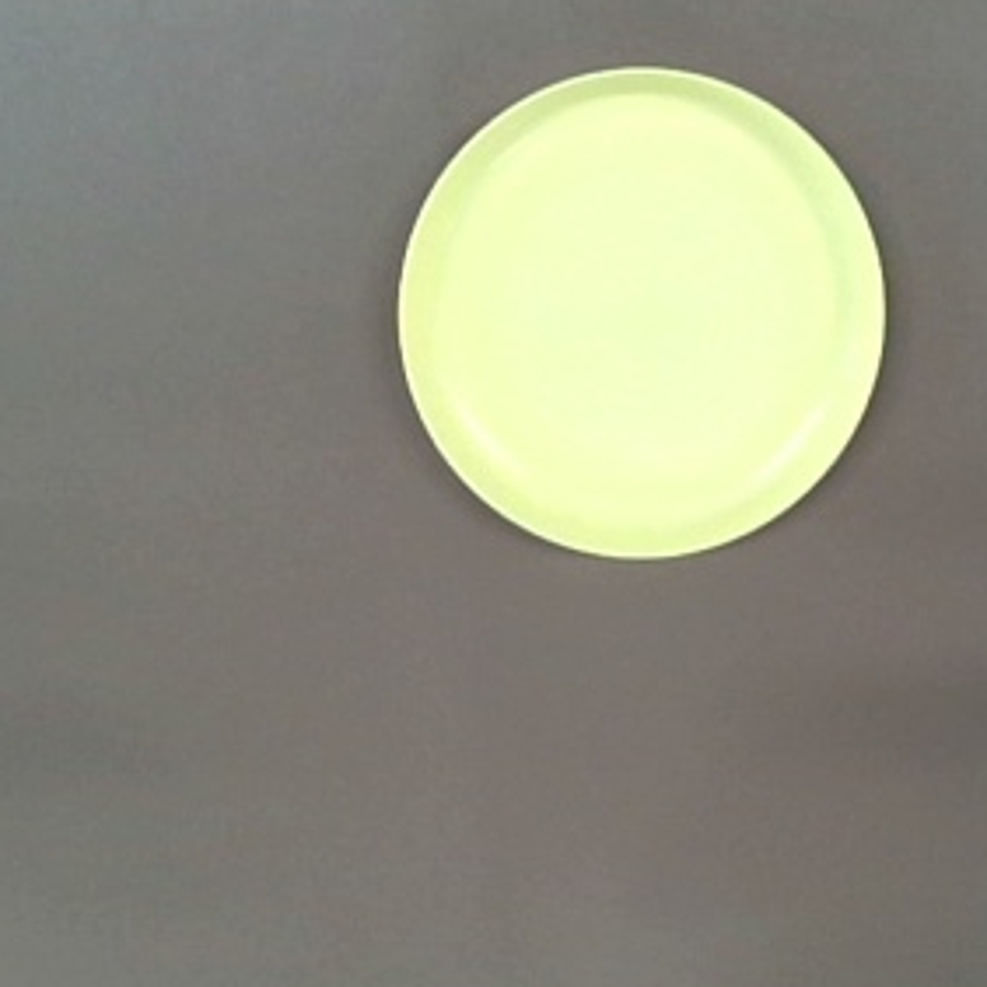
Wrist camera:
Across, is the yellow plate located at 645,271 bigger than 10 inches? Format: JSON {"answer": false}
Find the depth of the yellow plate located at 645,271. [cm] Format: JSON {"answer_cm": 52.0}
